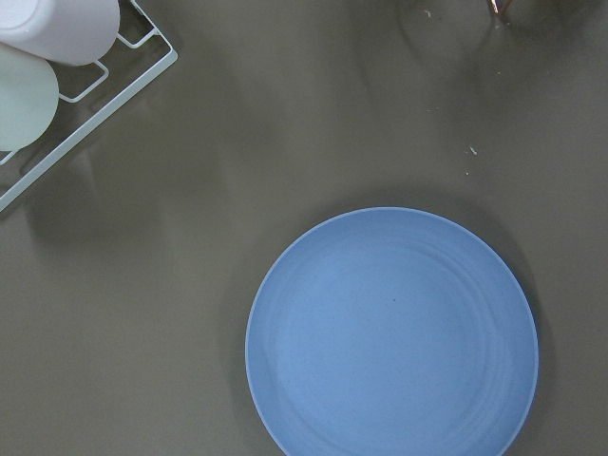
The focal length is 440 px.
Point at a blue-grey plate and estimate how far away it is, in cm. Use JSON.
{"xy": [391, 332], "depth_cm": 36.7}
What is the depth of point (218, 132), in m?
0.394
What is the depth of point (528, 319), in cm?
35.0
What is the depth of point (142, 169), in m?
0.396
